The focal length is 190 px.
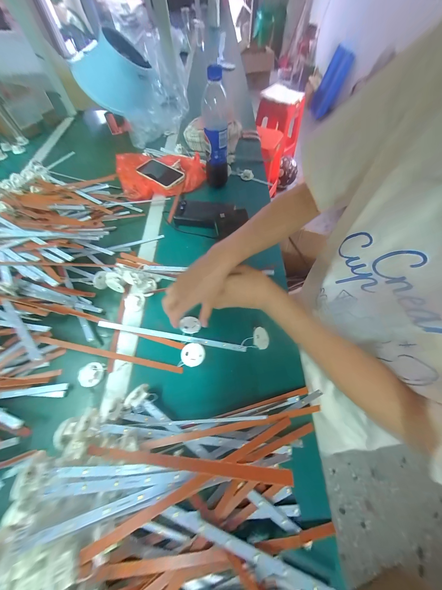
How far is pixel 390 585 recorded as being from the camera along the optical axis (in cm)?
64.6

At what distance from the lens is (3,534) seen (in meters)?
0.177

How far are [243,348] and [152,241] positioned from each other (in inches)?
13.21

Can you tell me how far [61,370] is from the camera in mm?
337

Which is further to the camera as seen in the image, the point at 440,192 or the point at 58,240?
the point at 58,240

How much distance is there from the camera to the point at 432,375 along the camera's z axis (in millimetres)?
178

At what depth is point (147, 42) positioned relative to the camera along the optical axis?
621 mm

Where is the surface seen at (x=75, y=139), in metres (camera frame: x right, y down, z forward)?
(-0.628, -0.669, 0.821)

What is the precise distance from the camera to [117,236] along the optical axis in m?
0.505

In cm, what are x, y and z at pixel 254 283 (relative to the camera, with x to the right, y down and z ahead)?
(5.4, -1.8, 30.6)

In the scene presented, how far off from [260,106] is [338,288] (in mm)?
1947

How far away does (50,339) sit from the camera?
334mm

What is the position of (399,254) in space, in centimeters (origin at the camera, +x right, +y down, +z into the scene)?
(18.4, -4.2, 19.7)

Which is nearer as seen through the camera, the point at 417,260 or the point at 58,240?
the point at 417,260

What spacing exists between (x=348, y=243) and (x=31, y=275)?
49.9cm

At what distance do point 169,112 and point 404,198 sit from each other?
2.688 ft

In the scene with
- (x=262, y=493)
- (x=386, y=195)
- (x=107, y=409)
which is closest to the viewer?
(x=386, y=195)

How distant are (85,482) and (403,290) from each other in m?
0.401

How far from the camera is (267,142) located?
1.270 m

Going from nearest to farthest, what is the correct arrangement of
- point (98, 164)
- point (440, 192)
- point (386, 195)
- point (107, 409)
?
point (440, 192)
point (386, 195)
point (107, 409)
point (98, 164)

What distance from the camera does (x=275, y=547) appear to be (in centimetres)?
22.5

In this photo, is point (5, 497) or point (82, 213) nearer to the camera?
point (5, 497)

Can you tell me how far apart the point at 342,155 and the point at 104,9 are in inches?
82.08
